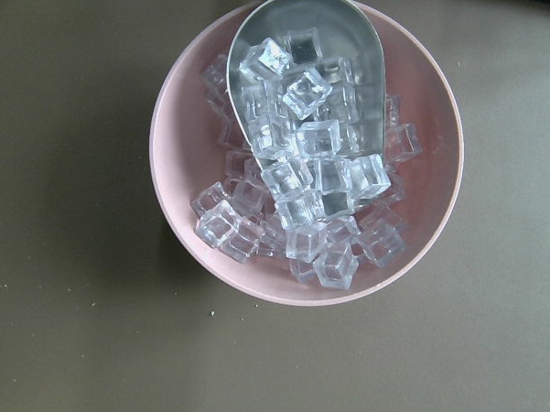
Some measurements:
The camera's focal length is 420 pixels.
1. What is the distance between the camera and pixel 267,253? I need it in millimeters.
Depth: 322 millimeters.
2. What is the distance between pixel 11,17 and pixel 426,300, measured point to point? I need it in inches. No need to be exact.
Best guess: 17 inches.
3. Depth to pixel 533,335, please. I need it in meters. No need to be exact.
0.37 meters.
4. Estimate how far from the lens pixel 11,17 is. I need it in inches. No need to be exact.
The depth is 14 inches.
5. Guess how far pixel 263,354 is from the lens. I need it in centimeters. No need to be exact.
I'd estimate 36 centimeters.
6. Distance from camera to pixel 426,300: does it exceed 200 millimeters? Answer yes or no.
yes
